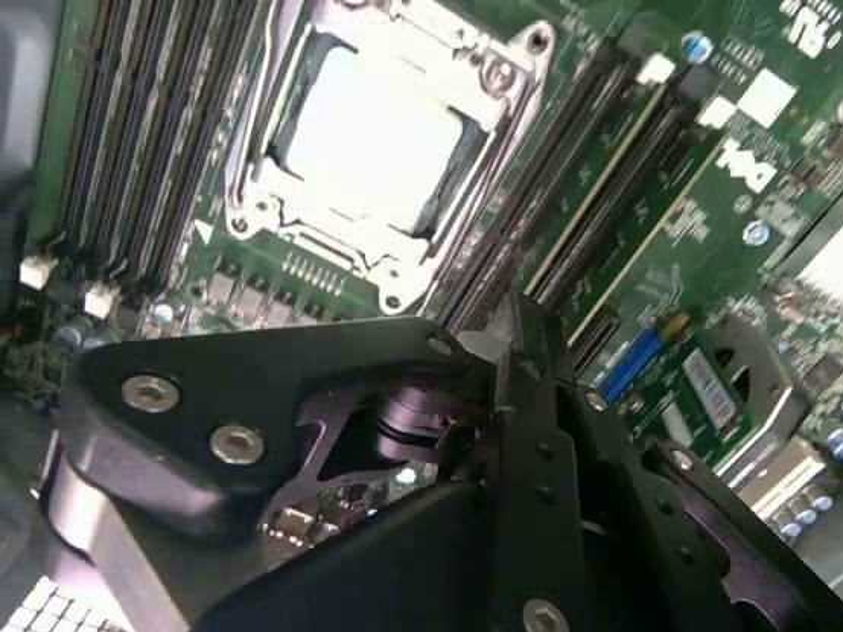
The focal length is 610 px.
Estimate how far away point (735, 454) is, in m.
0.159
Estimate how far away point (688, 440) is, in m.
0.172
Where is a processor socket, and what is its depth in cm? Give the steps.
Location: (400, 113)
Endpoints: (279, 71), (495, 183)
Span in pixels = √((495 - 279)² + (183 - 71)²) = 243 px
Real span ≈ 7.0 cm
Depth = focal length × real span / span in pixels = 610 × 7.0 / 243 = 17.6 cm
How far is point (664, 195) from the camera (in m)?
0.169
